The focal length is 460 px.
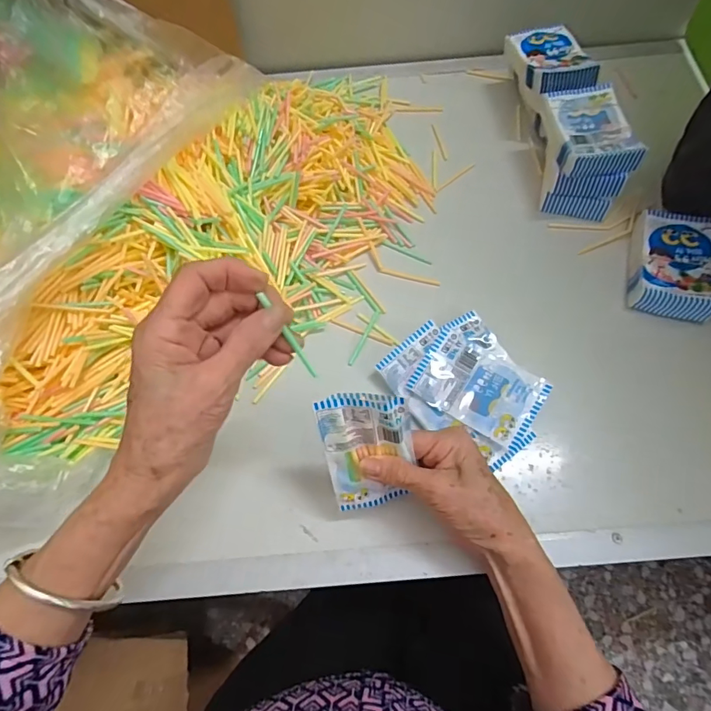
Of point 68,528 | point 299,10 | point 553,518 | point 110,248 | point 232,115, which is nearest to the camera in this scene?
point 68,528

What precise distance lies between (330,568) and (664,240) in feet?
1.445

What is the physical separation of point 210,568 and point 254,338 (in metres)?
0.214

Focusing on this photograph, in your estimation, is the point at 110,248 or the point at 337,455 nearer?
the point at 337,455

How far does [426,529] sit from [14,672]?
0.268 meters

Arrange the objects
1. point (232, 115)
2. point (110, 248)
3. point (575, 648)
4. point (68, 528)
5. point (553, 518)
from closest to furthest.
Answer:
1. point (68, 528)
2. point (575, 648)
3. point (553, 518)
4. point (110, 248)
5. point (232, 115)

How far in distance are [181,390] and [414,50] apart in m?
0.724

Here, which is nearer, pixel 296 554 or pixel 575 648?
pixel 575 648

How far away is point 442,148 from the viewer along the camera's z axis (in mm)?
543

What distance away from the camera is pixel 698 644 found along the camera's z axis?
86.5cm

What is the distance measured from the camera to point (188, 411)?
22.8cm

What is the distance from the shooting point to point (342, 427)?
31.3 cm

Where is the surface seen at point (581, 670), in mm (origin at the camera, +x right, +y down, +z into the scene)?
(142, 199, 288)

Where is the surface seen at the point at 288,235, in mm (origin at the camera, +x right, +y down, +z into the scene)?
(-69, -123, 468)

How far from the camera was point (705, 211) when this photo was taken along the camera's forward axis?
0.430m

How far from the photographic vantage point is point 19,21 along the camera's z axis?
15.31 inches

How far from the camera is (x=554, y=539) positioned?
357 mm

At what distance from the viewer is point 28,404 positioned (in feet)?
1.287

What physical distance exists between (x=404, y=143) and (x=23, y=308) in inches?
17.49

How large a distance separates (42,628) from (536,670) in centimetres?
29.9

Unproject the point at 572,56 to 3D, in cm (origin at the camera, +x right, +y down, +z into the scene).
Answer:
(24.6, -33.8, 51.5)

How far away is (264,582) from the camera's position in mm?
359

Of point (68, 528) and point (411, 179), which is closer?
point (68, 528)
